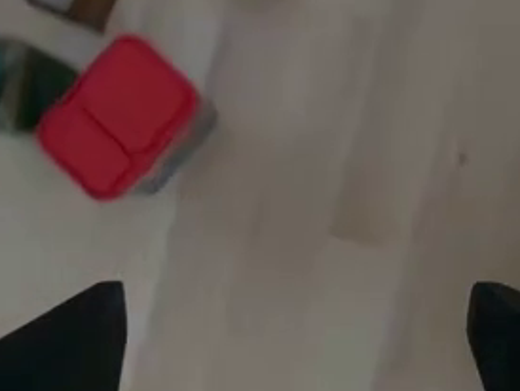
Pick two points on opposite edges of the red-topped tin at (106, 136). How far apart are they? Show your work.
Real size ≈ 6.3 cm
Edge pixels: (71, 175), (171, 67)
Apparent size = √((171 - 71)² + (175 - 67)²) = 147 px
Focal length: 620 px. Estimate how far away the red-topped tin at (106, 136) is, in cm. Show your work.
Depth = focal length · real size / apparent size = 620 · 6.3 / 147 = 26.6 cm
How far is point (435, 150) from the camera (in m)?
0.331
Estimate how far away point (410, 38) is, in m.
0.329
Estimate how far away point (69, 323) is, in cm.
8.5
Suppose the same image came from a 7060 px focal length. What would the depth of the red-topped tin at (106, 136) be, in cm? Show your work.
Depth = focal length · real size / apparent size = 7060 · 6.3 / 147 = 302.6 cm
